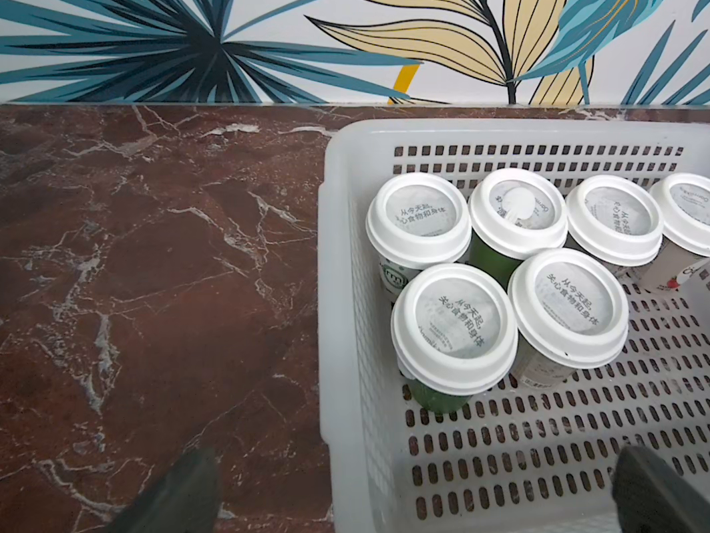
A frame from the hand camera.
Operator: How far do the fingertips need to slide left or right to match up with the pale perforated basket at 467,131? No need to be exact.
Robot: 4 cm to the right
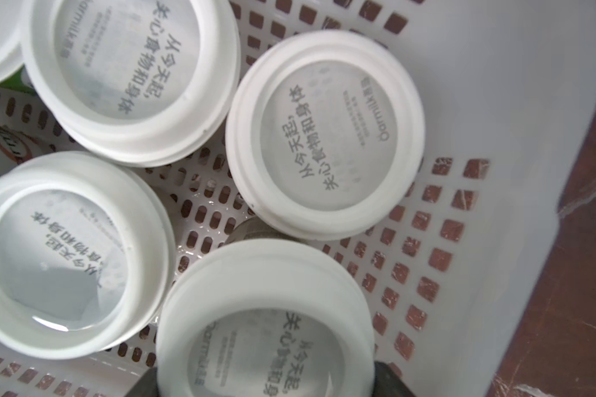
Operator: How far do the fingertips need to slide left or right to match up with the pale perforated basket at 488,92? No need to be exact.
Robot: 7 cm to the right
